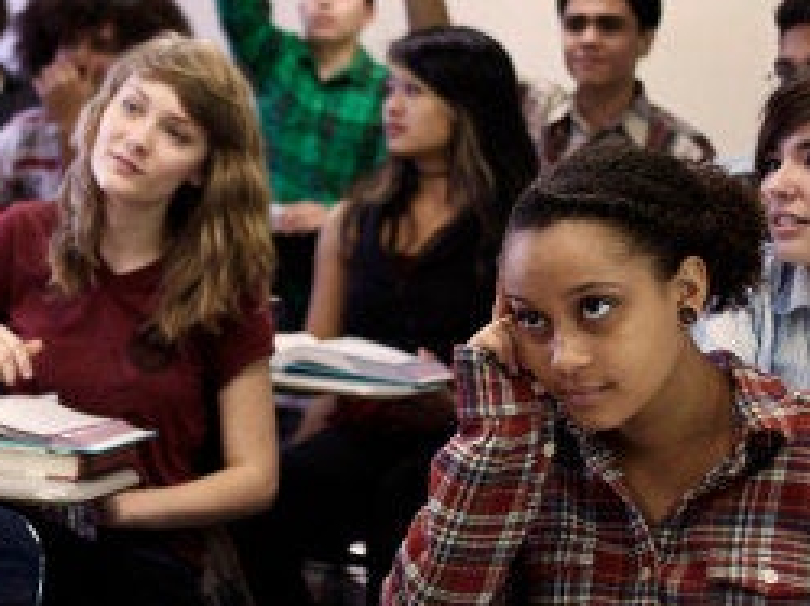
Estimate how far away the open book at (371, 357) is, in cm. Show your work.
Endpoints: (270, 359), (451, 374)
Physical size ~ 31.0 cm
Size in pixels = sqrt((451 - 270)**2 + (374 - 359)**2) = 182 px
Focal length ~ 2200 px
Depth = focal length * physical size / size in pixels = 2200 * 31.0 / 182 = 374.7 cm
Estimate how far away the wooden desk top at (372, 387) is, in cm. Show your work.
Endpoints: (273, 384), (445, 387)
Physical size ~ 28.9 cm
Size in pixels = sqrt((445 - 273)**2 + (387 - 384)**2) = 172 px
Depth = focal length * physical size / size in pixels = 2200 * 28.9 / 172 = 369.7 cm
